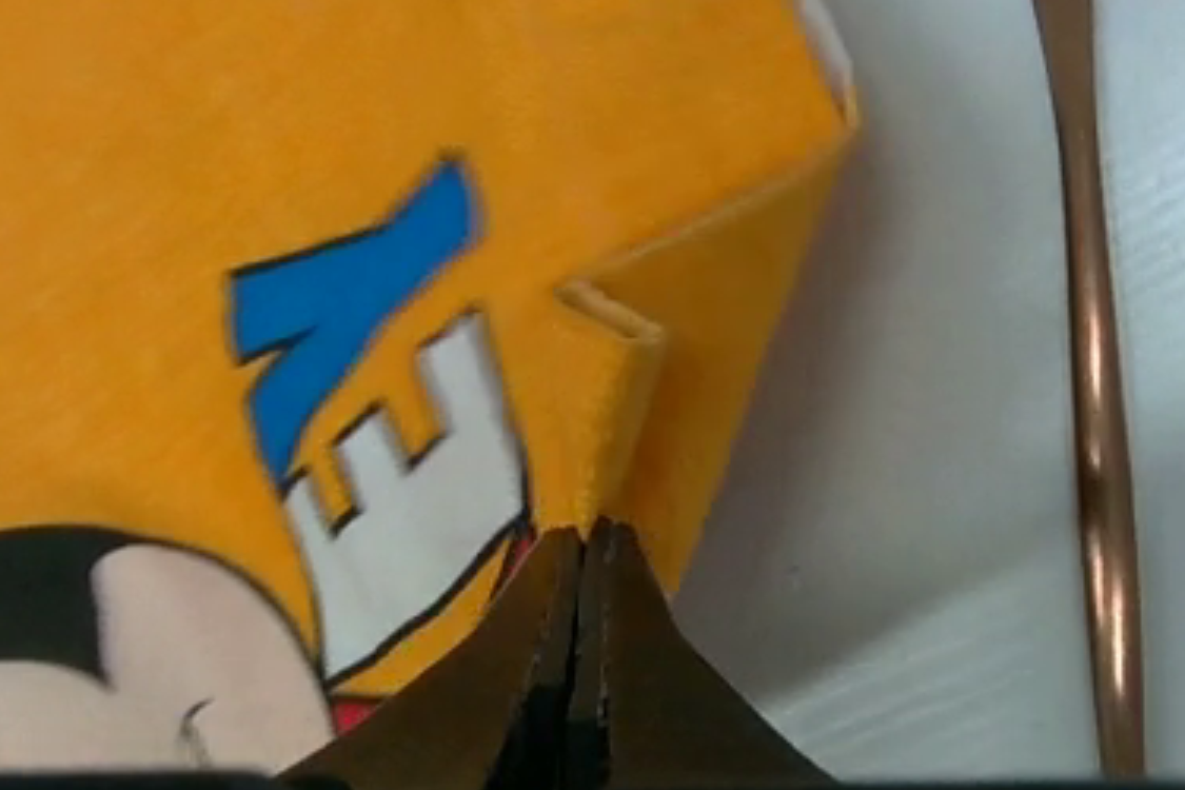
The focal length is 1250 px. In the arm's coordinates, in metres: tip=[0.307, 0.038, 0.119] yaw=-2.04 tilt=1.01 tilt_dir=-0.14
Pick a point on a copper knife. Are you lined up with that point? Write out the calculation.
Copper knife: at (1082, 263)
Going straight down, the gripper lands at: (827, 524)
Error right in the picture ~ 0.045 m
Error up in the picture ~ 0.043 m
Picture right, in the arm's axes = (cos(yaw), sin(yaw)) = (cos(-2.04), sin(-2.04)) = (-0.452, -0.892)
Picture up, in the arm's axes = (-sin(yaw), cos(yaw)) = (0.892, -0.452)
Move = error right * picture right + error up * picture up = 0.045 * (-0.452, -0.892) + 0.043 * (0.892, -0.452) = (0.018, -0.060) m
Target = tip + move = (0.307, 0.038) + (0.018, -0.060) = (0.325, -0.022) m
Distance to move = sqrt(0.018**2 + (-0.060)**2) = 0.063 m
Lined up (within 0.02 m)? 0.063 >= 0.02, so no
